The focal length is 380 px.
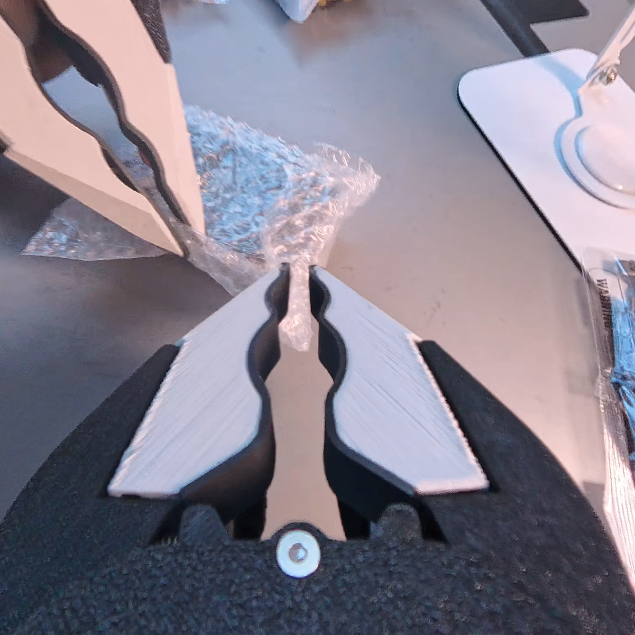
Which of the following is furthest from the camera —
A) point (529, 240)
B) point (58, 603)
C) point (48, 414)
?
point (529, 240)

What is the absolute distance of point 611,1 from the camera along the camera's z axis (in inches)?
15.51

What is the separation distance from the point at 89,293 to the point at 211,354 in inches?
5.43

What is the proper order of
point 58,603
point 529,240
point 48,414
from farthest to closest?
1. point 529,240
2. point 48,414
3. point 58,603

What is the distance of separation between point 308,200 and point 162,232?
0.065m

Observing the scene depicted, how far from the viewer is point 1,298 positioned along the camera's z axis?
0.182 metres

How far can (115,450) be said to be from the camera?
0.069 m

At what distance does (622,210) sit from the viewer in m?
0.286

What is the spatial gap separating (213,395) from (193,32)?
298 mm

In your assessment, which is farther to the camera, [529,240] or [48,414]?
[529,240]

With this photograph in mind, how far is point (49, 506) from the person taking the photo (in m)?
0.060

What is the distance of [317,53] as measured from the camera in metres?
0.285

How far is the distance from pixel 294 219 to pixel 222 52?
18.4 centimetres

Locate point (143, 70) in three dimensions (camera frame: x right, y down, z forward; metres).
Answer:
(-0.060, -0.085, 0.127)

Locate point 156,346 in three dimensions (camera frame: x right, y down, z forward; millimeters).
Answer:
(-82, 14, 190)

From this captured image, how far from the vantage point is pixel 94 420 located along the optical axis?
74 millimetres

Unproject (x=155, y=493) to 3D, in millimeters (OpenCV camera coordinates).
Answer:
(-27, 29, 63)

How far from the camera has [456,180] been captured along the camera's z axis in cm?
26.9

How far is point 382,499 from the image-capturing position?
2.71 inches

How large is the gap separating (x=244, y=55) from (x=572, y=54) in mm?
289

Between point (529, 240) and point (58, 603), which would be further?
point (529, 240)

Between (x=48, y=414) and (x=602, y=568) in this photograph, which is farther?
(x=48, y=414)

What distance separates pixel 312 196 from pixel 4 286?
0.524 ft
